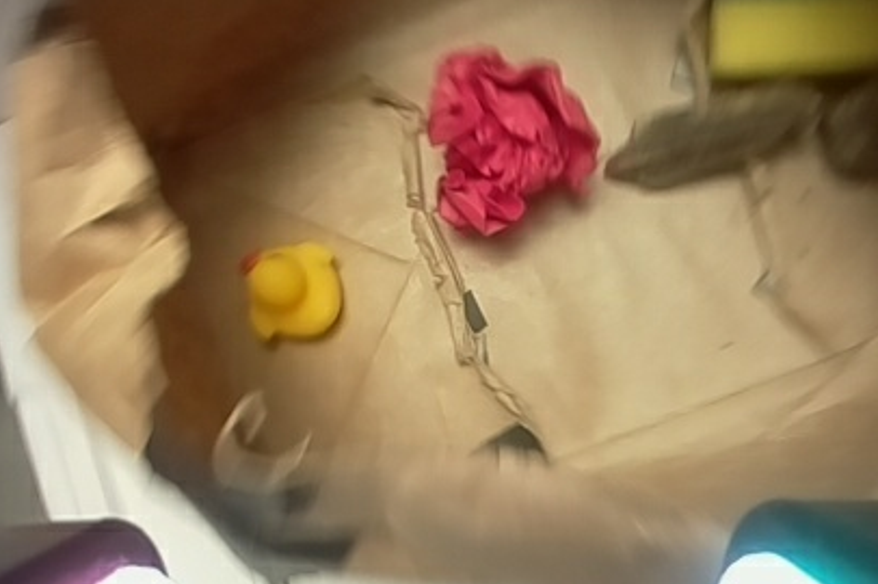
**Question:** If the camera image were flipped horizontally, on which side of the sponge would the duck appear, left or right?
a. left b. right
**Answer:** b.

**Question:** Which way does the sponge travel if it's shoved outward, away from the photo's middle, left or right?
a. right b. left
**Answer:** a.

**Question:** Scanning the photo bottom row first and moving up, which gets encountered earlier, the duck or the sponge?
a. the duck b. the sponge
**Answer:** a.

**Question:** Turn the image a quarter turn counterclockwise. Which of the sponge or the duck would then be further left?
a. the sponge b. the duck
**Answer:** a.

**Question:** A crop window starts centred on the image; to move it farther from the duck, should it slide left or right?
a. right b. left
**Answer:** a.

